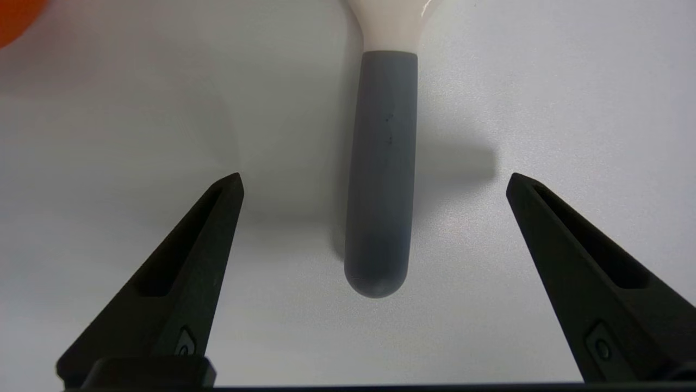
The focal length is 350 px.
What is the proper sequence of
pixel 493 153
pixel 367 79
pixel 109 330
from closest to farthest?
pixel 109 330
pixel 367 79
pixel 493 153

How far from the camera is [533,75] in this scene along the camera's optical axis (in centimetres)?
12.6

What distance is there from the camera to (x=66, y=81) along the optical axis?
0.377 ft

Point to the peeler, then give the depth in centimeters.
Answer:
[381, 173], 11.4 centimeters

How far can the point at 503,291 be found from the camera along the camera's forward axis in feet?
0.513

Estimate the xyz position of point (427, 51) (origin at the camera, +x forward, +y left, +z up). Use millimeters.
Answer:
(121, -26, 51)

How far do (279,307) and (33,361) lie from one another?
0.108m

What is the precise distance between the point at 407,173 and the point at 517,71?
5.7 cm

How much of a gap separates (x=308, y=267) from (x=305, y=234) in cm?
1.5

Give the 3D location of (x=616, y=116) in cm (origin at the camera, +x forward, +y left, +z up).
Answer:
(13.4, -10.2, 3.2)

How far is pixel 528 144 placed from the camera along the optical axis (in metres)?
0.135

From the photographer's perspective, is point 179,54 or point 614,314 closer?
point 614,314

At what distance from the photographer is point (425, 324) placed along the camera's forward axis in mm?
159

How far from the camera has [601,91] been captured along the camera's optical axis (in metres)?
0.130

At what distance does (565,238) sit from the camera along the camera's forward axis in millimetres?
89

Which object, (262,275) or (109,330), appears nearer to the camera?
(109,330)

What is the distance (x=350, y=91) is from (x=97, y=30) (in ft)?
0.273

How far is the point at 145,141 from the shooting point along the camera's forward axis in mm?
123
